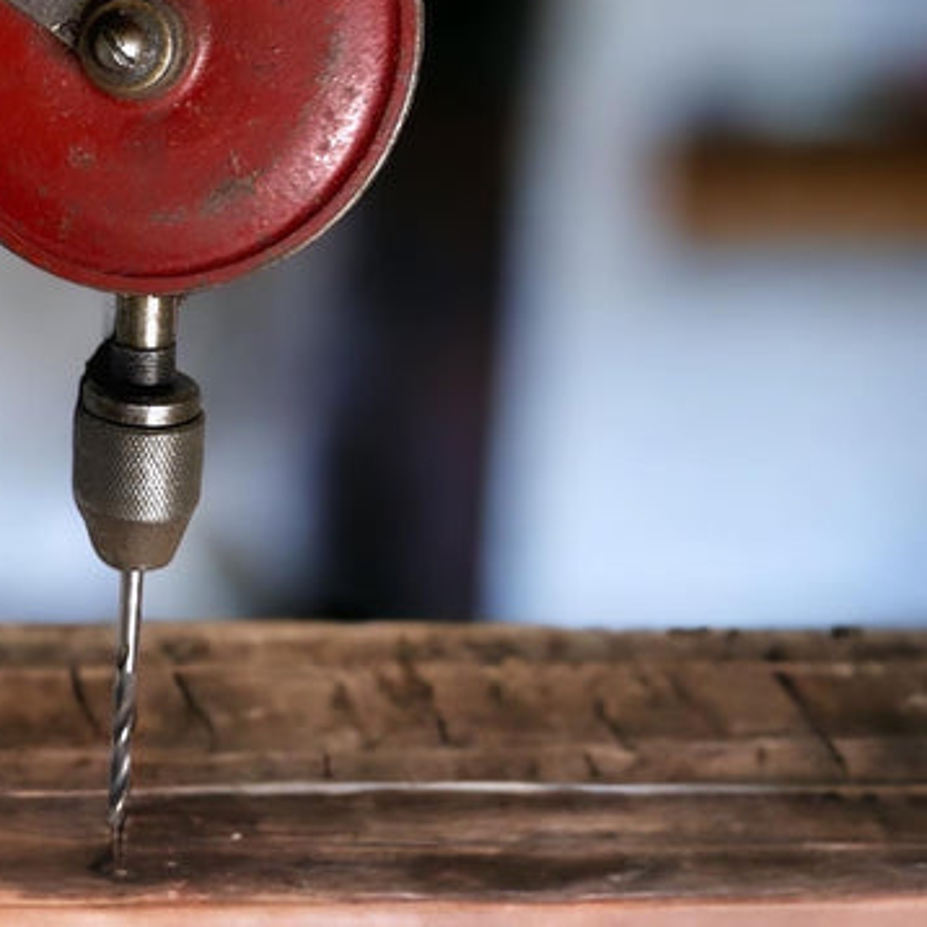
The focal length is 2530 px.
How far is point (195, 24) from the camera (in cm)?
56.2
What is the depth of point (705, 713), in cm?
69.8
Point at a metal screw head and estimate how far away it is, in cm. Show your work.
Pixel: (130, 45)
Endpoints: (81, 27), (179, 63)
Span in pixels = √((179 − 81)² + (63 − 27)²) = 104 px
True span ≈ 2.3 cm
Depth = focal length × true span / span in pixels = 2530 × 2.3 / 104 = 56.0 cm
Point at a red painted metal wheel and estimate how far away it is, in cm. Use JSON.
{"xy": [239, 1], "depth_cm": 56.2}
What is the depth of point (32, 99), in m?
0.571
